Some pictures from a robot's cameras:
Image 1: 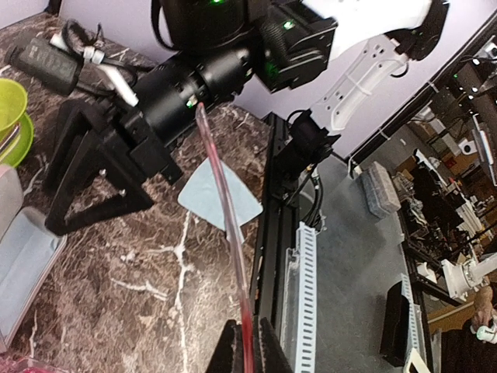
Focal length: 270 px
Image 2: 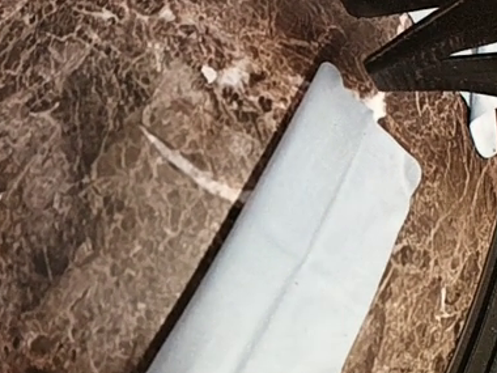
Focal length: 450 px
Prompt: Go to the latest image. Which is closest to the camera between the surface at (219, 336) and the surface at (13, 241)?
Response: the surface at (13, 241)

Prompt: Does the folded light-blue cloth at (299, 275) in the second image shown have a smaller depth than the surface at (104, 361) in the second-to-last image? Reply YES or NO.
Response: YES

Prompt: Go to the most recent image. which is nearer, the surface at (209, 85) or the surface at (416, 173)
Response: the surface at (209, 85)

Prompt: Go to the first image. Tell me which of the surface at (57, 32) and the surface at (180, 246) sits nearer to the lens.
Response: the surface at (180, 246)

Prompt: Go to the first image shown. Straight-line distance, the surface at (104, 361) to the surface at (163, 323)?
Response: 3.3 inches

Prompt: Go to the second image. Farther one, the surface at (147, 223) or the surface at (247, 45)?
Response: the surface at (247, 45)

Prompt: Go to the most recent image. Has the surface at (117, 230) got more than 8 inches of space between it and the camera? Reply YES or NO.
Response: NO

